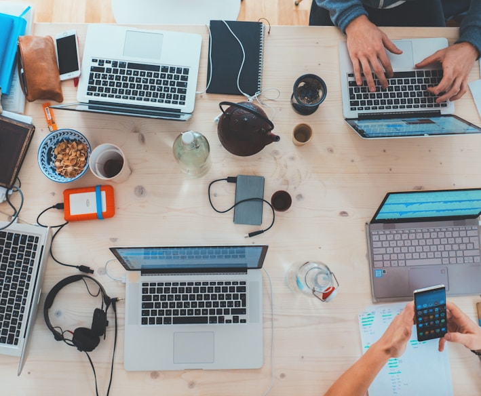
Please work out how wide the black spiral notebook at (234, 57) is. My estimate is 14.7 centimeters.
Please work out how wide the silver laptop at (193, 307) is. My estimate is 34.8 centimeters.
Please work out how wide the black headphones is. My estimate is 17.0 centimeters.
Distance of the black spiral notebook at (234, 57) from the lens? Roughly 129.0 centimeters from the viewpoint.
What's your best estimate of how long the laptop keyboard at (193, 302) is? I'd put the laptop keyboard at (193, 302) at 27.1 centimeters.
